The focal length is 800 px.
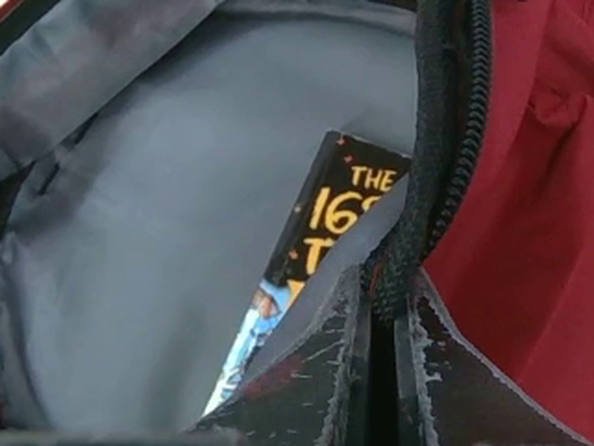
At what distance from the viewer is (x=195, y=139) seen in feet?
1.201

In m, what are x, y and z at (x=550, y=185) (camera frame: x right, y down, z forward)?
(0.100, -0.014, 0.306)

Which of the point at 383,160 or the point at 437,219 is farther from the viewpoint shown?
the point at 383,160

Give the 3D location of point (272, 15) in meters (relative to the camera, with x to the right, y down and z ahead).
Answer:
(-0.010, -0.095, 0.365)

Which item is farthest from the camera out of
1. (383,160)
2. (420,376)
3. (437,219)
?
(383,160)

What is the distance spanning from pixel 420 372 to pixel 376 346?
15mm

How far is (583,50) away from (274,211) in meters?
0.146

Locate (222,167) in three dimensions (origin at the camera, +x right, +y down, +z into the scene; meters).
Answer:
(-0.032, -0.025, 0.361)

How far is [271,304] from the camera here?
1.087 feet

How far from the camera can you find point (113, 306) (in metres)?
0.361

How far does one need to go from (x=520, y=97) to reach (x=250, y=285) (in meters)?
0.138

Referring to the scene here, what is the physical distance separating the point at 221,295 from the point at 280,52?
0.111 m

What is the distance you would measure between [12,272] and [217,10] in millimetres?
145

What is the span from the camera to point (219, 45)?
369 millimetres

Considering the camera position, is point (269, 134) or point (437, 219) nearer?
point (437, 219)

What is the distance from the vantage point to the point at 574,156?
0.302m

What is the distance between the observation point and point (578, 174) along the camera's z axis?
0.301 m

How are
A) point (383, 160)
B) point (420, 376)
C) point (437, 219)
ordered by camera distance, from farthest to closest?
point (383, 160) → point (437, 219) → point (420, 376)

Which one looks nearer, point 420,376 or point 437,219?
point 420,376

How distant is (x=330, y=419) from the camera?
0.263 ft

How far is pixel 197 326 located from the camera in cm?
35.2

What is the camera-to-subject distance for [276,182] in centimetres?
35.4

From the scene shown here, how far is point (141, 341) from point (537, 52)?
8.02 inches
